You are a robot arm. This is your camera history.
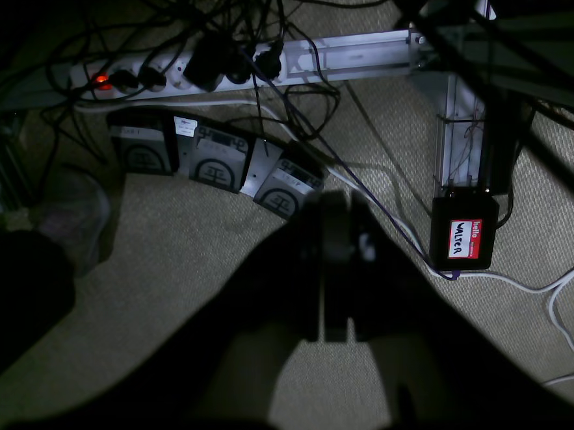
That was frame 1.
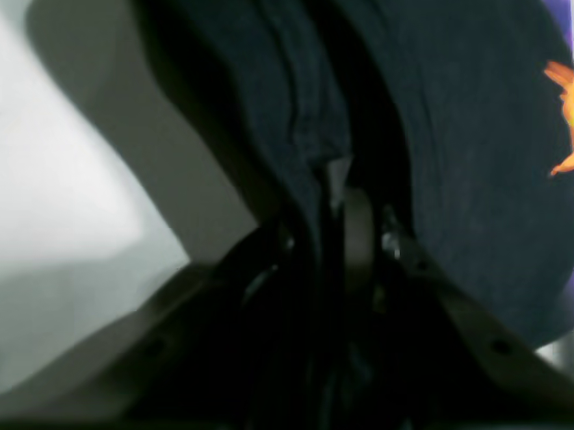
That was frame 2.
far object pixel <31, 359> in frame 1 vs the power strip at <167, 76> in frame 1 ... pixel <31, 359> in frame 1
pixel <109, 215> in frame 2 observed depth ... 0.084 m
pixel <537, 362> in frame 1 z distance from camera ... 0.837 m
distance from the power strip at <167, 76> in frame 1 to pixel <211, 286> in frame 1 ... 0.451 m
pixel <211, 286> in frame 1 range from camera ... 0.801 m
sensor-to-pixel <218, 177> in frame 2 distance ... 0.094 m
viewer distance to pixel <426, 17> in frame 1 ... 0.463 m
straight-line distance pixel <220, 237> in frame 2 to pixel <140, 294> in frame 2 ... 0.023 m
